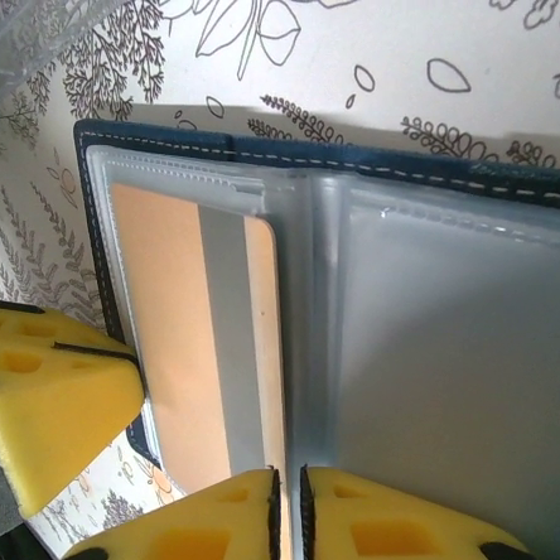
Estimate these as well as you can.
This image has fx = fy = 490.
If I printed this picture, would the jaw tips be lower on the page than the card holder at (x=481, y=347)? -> Yes.
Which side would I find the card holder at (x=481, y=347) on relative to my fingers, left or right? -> Right, that's it.
